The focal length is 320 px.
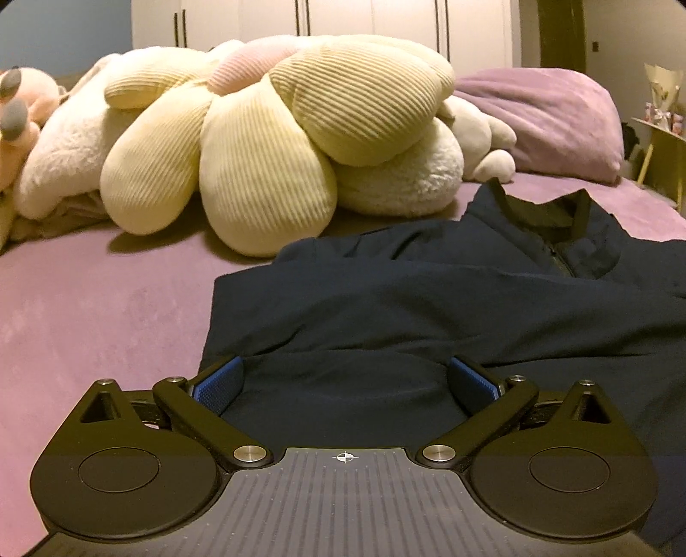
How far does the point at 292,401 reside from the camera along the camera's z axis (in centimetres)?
13.0

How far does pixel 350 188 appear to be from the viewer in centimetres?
31.9

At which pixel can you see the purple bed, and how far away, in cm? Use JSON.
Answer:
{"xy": [98, 309], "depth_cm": 24.7}

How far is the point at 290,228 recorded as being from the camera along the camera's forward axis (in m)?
0.296

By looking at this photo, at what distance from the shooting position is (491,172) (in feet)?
1.440

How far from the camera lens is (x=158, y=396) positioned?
8.1cm

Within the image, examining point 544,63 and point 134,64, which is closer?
point 134,64

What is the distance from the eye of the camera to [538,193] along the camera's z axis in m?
0.413

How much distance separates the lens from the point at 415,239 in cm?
23.6

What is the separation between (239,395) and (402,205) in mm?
254

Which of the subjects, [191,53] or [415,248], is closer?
[415,248]

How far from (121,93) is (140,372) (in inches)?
15.38

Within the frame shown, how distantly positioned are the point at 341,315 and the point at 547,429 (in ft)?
0.385

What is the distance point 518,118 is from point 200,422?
25.24 inches

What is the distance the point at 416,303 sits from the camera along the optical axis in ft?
0.531

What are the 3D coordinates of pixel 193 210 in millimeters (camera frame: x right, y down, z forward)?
(-206, -100, 395)

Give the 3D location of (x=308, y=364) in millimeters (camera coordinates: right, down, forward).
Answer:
(-17, 36, 141)

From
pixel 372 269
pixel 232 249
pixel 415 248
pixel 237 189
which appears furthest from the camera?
pixel 232 249

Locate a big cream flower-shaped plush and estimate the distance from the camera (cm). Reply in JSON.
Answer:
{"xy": [274, 142], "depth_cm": 27.9}
